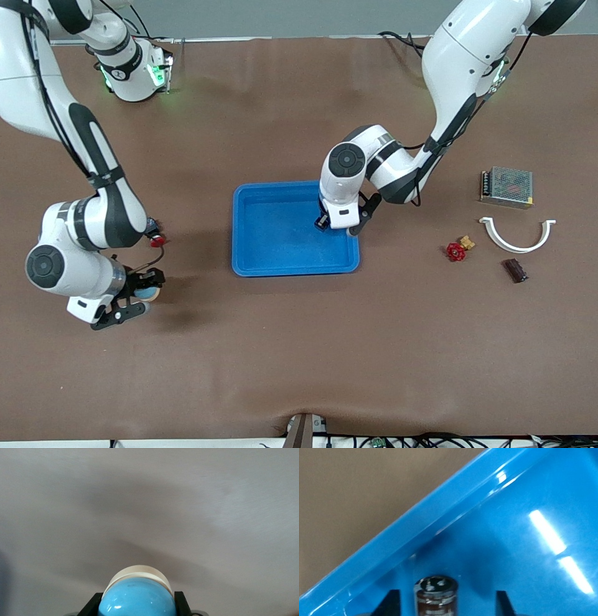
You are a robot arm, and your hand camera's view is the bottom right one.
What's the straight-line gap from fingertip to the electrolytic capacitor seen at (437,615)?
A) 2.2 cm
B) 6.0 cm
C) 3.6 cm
C
